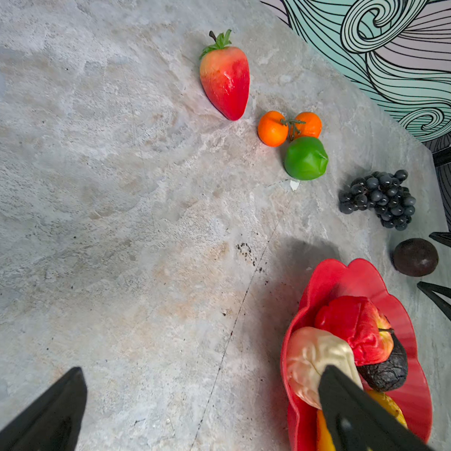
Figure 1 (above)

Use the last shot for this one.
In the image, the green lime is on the right.
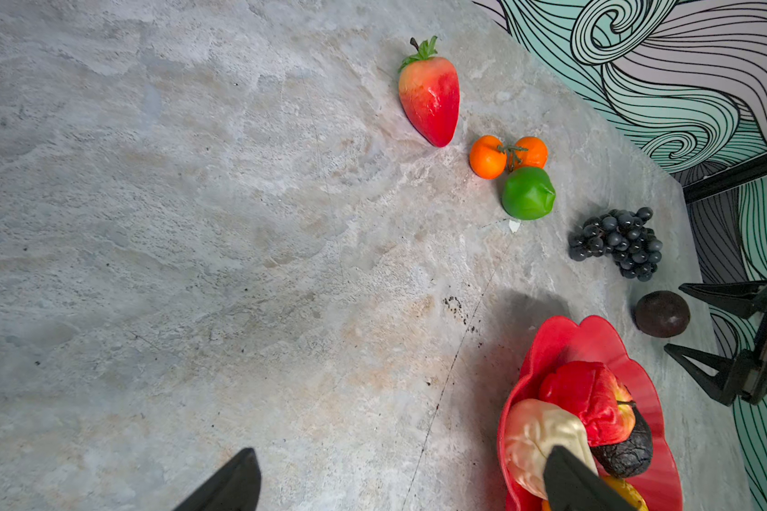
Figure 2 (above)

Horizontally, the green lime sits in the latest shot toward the right.
